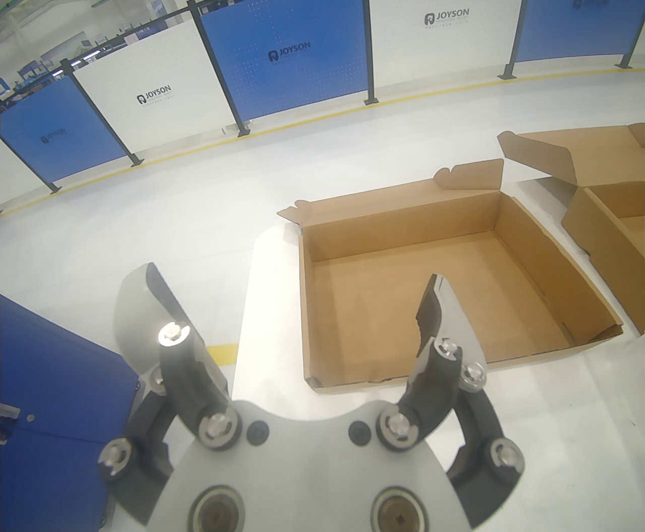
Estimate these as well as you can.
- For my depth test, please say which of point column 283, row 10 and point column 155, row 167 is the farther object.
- point column 155, row 167
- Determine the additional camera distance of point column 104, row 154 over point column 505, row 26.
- approximately 2.9 ft
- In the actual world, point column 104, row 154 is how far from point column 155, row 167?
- approximately 2.7 ft
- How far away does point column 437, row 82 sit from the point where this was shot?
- approximately 8.1 ft
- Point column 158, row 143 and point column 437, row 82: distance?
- approximately 10.8 ft
